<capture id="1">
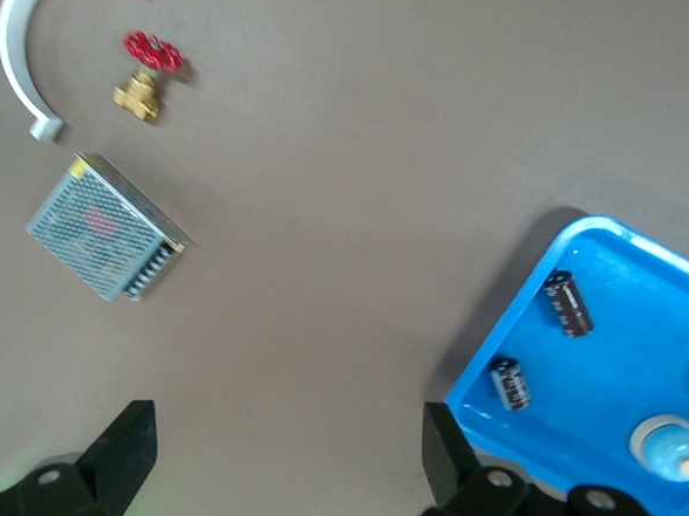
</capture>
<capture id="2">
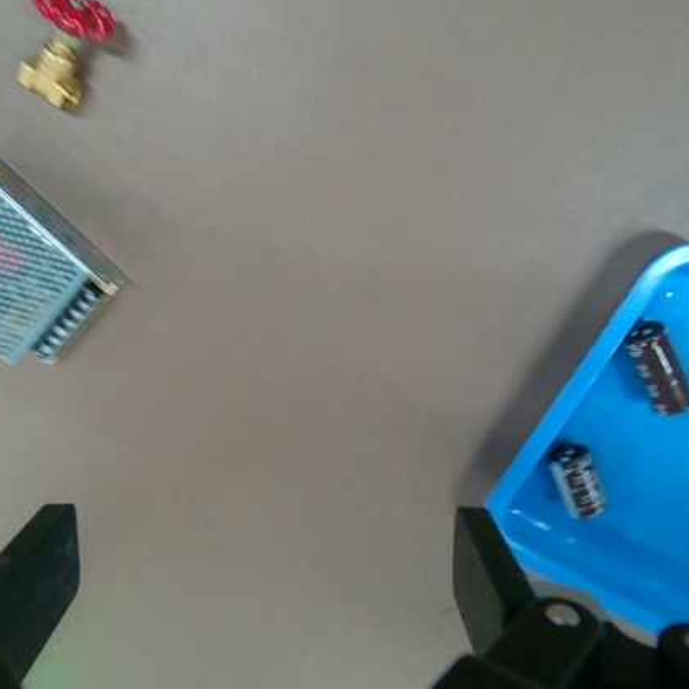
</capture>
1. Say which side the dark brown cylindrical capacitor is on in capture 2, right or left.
right
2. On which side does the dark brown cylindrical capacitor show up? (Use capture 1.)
right
